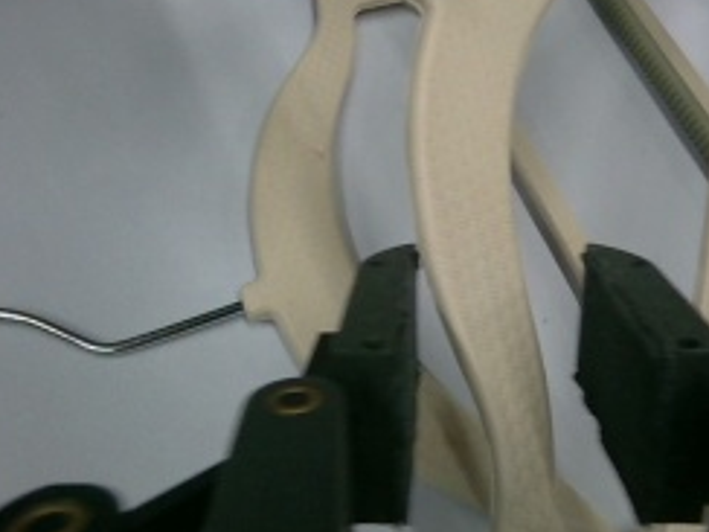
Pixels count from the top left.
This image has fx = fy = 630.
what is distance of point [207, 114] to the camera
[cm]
Around 15.7 cm.
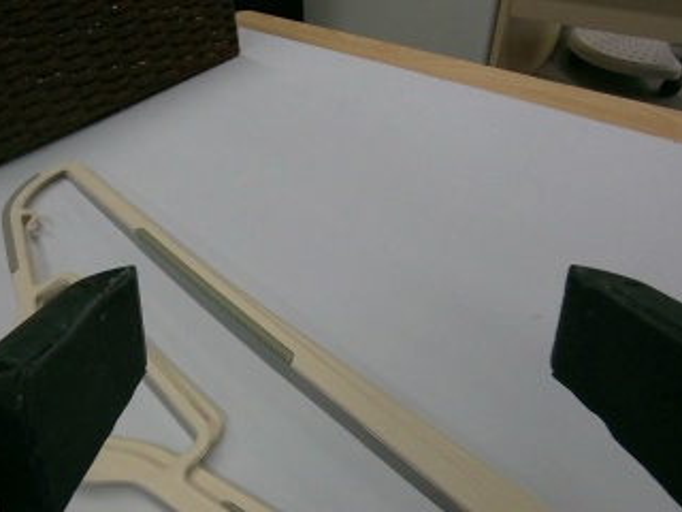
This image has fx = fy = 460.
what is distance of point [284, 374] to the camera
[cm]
Around 23.2 cm.
